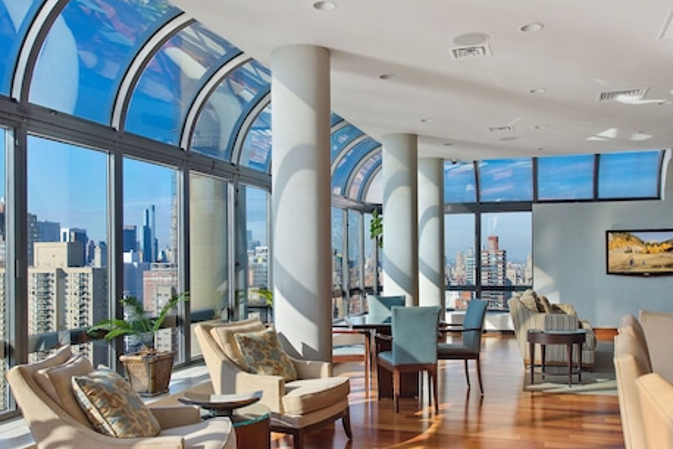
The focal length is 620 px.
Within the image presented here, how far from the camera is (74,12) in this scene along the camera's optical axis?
4.88 meters

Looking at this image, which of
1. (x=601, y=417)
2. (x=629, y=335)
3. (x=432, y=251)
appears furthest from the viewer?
(x=432, y=251)

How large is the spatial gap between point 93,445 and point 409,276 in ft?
20.7

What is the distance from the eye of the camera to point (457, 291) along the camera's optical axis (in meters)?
12.5

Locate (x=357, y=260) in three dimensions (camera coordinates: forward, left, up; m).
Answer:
(12.22, -0.42, -0.72)

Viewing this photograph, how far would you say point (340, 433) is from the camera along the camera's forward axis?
502 centimetres

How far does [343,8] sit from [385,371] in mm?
3654

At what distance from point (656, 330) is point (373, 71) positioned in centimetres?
338

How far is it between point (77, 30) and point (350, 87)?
263 cm

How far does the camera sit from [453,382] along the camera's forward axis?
710cm

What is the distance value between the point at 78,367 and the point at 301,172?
245 cm

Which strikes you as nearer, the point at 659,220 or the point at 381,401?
the point at 381,401

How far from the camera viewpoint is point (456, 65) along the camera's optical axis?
567 cm

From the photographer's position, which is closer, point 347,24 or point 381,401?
point 347,24

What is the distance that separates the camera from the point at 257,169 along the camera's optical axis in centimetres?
810

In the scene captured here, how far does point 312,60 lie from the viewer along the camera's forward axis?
204 inches

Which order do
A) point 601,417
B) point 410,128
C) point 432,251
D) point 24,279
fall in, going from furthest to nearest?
point 432,251 → point 410,128 → point 601,417 → point 24,279

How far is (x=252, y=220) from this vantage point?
8012 mm

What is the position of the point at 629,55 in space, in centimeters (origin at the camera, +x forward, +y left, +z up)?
(537, -252, 146)

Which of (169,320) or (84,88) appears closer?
(84,88)

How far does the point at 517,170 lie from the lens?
1241 centimetres

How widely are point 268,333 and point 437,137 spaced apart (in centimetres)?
506

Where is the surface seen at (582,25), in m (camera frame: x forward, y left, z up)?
(4.72, -1.86, 1.50)
